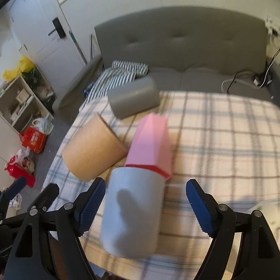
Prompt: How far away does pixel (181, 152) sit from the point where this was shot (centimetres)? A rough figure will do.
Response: 21 centimetres

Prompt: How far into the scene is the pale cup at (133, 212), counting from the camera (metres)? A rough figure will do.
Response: 0.12 metres

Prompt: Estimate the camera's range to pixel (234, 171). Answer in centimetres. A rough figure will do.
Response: 17 centimetres

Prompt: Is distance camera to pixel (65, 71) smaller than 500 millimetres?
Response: Nope

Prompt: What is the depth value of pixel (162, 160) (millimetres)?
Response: 160 millimetres

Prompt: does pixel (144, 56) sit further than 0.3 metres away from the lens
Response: Yep

